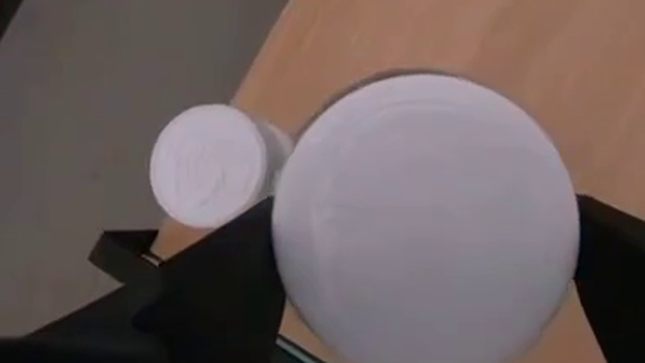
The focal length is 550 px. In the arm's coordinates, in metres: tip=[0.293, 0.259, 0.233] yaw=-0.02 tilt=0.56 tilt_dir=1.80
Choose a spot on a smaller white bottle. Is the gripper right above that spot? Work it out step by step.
Smaller white bottle: pixel (210, 164)
Spot straight below the gripper: (431, 223)
Offset right in the picture ≈ -0.056 m
Offset up in the picture ≈ 0.015 m
Picture right, in the arm's axes = (cos(yaw), sin(yaw)) = (cos(-0.02), sin(-0.02)) = (1.000, -0.020)
Picture up, in the arm's axes = (-sin(yaw), cos(yaw)) = (0.020, 1.000)
Move = offset right · picture right + offset up · picture up = -0.056 · (1.000, -0.020) + 0.015 · (0.020, 1.000) = (-0.056, 0.016) m
New position = tip + move = (0.293, 0.259) + (-0.056, 0.016) = (0.237, 0.275) m
Length of the move = √((-0.056)² + 0.016²) = 0.058 m
Lined up (within 0.02 m)? 0.058 ≥ 0.02, so no
